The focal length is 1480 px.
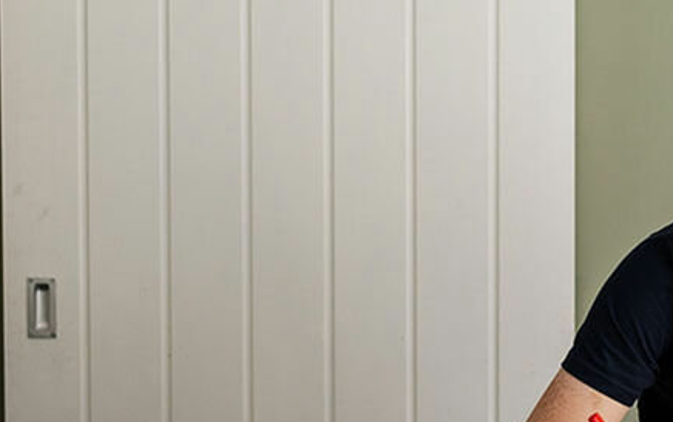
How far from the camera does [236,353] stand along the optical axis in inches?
115

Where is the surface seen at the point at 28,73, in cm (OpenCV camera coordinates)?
(-60, -27, 294)

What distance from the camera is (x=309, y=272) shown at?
2.90 m

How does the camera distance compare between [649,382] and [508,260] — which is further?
[508,260]

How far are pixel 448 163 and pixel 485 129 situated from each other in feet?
0.32

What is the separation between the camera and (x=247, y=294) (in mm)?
2917

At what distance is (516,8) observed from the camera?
2.84m

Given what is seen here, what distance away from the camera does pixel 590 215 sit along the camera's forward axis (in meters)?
2.89

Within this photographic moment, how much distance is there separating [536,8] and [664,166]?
15.5 inches

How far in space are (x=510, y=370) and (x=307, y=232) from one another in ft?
1.56

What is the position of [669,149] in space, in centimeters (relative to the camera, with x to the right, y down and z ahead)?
(65, -12, 286)

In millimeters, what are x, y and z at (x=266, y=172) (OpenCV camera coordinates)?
(-136, -75, 2908)

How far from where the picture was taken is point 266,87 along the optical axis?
2907mm

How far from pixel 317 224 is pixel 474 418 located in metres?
0.49

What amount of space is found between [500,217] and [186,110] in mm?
648

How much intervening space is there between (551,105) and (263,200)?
0.59 metres

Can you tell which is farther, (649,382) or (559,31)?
(559,31)

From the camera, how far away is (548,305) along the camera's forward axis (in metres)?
2.84

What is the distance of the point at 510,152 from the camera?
285cm

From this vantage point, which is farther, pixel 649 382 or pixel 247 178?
pixel 247 178

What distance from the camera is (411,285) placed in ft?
9.45
